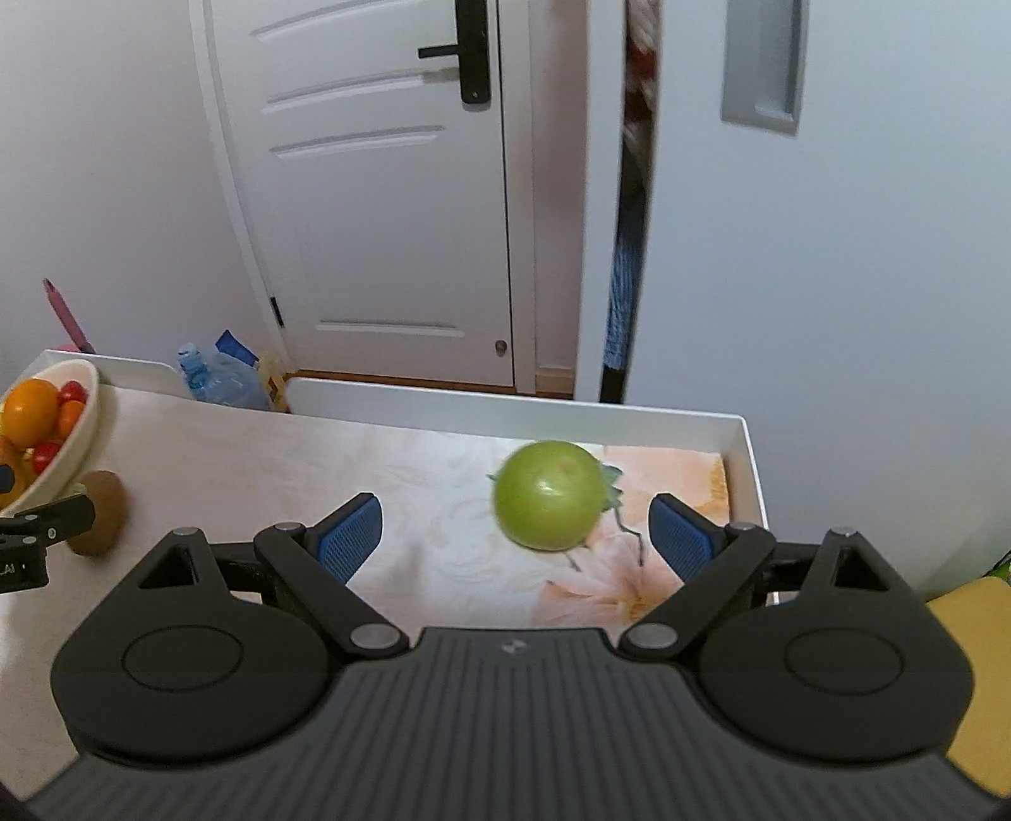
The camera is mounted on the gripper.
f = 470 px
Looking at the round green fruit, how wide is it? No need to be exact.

Best guess: 5 centimeters.

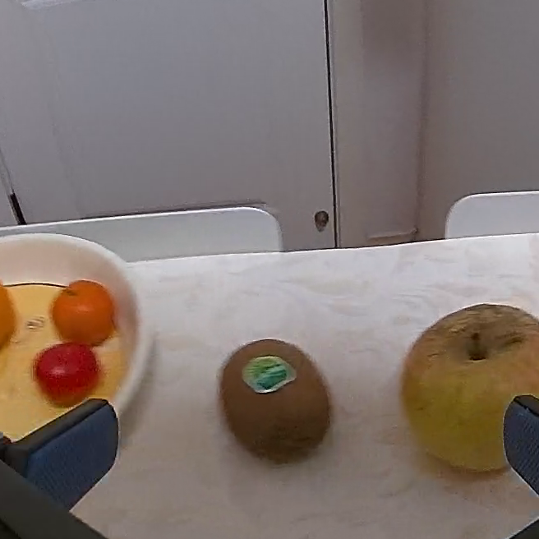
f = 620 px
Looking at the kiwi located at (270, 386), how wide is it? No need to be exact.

Best guess: 5 centimeters.

